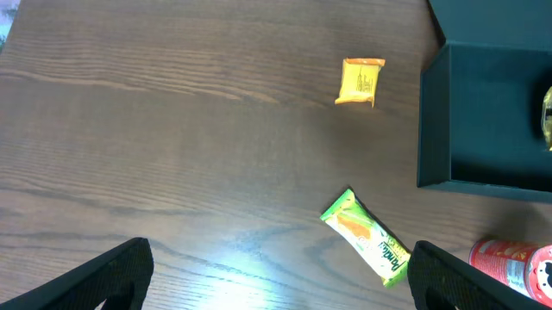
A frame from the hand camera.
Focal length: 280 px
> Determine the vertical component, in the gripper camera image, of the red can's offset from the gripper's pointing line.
Around 16.2 centimetres down, I think.
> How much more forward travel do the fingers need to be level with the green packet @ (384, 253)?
I'd say 19.9 centimetres.
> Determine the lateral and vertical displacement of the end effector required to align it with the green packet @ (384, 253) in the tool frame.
Move 13.8 centimetres right and 20.2 centimetres down.
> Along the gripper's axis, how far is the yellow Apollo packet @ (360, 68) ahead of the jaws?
Approximately 36.0 centimetres.
